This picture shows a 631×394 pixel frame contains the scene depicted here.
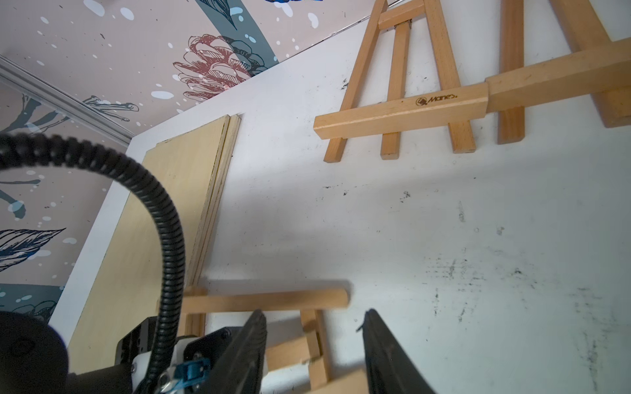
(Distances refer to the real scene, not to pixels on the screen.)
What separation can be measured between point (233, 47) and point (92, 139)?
0.580m

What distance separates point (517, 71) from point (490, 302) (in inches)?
7.68

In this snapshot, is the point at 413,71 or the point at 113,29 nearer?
the point at 413,71

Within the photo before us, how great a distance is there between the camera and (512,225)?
0.201 meters

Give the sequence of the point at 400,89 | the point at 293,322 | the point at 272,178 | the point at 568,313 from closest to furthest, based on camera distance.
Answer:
the point at 568,313 → the point at 293,322 → the point at 400,89 → the point at 272,178

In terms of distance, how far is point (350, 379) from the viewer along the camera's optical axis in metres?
0.205

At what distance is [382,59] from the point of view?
1.158 feet

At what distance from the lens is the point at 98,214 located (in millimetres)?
642

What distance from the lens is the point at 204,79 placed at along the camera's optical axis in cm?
58.9

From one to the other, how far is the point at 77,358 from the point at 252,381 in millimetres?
554

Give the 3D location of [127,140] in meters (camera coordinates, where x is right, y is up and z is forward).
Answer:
(-0.658, 0.177, 0.778)

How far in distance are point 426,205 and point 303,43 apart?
1.437 ft

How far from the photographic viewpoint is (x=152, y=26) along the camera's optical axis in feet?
1.594

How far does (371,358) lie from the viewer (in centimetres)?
8.2

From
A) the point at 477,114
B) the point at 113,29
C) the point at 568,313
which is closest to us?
the point at 568,313

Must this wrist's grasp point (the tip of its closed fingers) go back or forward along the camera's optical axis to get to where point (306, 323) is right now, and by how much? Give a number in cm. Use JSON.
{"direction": "forward", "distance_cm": 13.7}

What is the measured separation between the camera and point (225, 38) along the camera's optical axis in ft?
1.637

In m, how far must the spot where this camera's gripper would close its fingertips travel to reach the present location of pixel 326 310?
0.169

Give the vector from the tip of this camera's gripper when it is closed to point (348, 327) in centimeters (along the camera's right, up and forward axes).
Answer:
(3.5, -7.9, 13.6)

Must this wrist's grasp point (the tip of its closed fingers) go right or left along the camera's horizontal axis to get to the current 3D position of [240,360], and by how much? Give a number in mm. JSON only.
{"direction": "left", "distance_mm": 23}

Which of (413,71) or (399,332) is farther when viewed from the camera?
(413,71)

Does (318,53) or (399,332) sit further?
(318,53)

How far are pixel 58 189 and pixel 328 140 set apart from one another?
0.806 m

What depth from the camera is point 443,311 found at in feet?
0.658

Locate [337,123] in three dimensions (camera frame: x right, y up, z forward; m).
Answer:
(0.030, 0.086, 0.286)

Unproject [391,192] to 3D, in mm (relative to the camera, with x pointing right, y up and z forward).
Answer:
(93, 2, 264)

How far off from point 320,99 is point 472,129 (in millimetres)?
233
